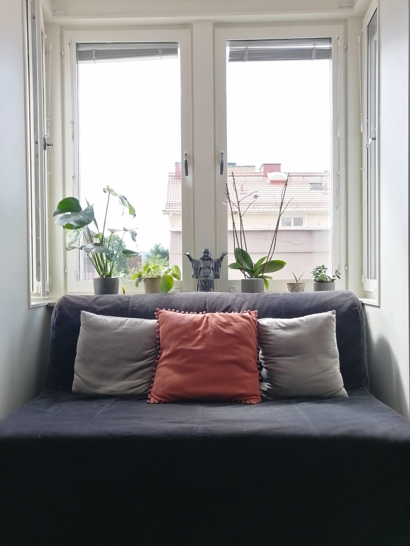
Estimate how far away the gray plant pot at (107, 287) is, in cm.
233.8
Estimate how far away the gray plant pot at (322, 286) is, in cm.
237.7
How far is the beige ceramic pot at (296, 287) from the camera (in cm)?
240.4
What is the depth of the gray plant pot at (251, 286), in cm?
234.2
